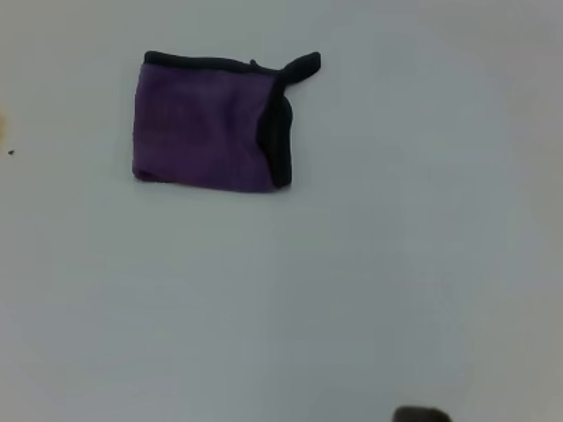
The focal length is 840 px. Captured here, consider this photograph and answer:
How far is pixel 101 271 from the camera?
54.3 cm

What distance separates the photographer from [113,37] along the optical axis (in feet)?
2.143

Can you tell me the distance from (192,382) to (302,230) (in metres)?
0.132

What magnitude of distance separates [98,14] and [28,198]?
0.179 m

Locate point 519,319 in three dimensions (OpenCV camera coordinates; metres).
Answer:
(0.151, 0.070, 0.544)

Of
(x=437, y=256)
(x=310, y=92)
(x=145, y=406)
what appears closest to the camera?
(x=145, y=406)

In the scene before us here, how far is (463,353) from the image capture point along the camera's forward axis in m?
0.529

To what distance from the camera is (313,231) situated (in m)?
0.571

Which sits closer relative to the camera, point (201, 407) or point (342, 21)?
point (201, 407)

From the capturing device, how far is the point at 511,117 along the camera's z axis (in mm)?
635

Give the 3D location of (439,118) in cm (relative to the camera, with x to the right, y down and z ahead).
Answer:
(11.6, -6.8, 63.0)

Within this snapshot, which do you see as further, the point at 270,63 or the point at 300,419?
the point at 270,63

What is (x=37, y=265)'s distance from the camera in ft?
1.778

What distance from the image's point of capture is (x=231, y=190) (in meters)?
0.582

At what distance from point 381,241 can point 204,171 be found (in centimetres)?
13.2

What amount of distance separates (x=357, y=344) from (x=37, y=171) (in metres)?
0.252

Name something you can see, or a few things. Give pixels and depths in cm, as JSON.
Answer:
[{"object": "rag", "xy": [207, 127], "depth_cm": 60.1}]

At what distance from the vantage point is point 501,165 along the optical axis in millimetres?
610
